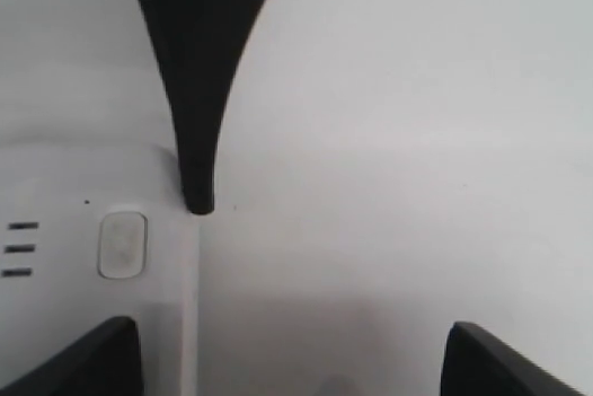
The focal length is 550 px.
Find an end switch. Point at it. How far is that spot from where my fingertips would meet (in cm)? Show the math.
Where the fingertips would meet: at (291, 389), depth ≈ 12.0 cm
End switch: at (122, 245), depth ≈ 12.9 cm
Ahead = object depth − fingertip depth = 12.9 − 12.0 = 0.9 cm
Right of the fingertips ≈ -3.9 cm
Down from the fingertips ≈ -3.1 cm
Distance = √(ahead² + right² + down²) = √(0.9² + (-3.9)² + (-3.1)²) = 5.1 cm
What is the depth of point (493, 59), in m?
0.177
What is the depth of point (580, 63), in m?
0.176
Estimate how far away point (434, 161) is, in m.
0.164
